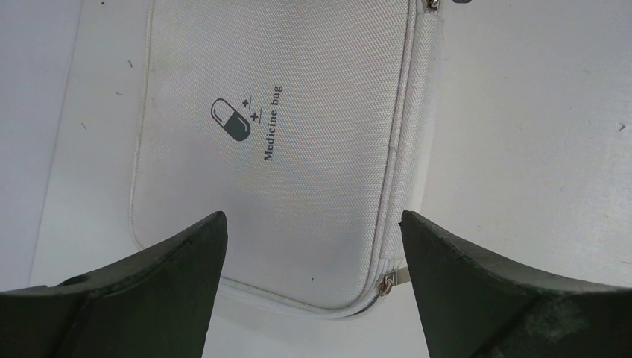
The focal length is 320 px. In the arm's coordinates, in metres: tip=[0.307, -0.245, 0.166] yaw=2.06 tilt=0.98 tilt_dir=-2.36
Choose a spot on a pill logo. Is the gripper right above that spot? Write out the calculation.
Pill logo: at (229, 118)
Going straight down, the gripper lands at: (352, 212)
Offset right in the picture ≈ -0.092 m
Offset up in the picture ≈ 0.067 m
Picture right, in the arm's axes = (cos(yaw), sin(yaw)) = (cos(2.06), sin(2.06)) = (-0.470, 0.883)
Picture up, in the arm's axes = (-sin(yaw), cos(yaw)) = (-0.883, -0.470)
Move = offset right · picture right + offset up · picture up = -0.092 · (-0.470, 0.883) + 0.067 · (-0.883, -0.470) = (-0.016, -0.113) m
New position = tip + move = (0.307, -0.245) + (-0.016, -0.113) = (0.291, -0.358) m
Distance to move = √((-0.016)² + (-0.113)²) = 0.114 m
Lined up (within 0.02 m)? 0.114 ≥ 0.02, so no
